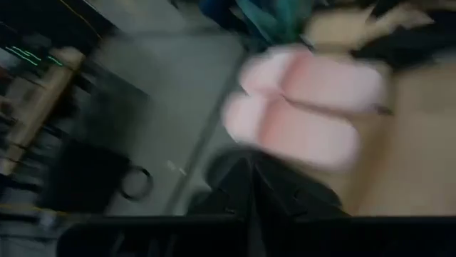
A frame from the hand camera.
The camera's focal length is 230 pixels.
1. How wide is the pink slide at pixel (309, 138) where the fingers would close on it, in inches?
3.3 in
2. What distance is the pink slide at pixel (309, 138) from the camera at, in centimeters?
35.1 cm
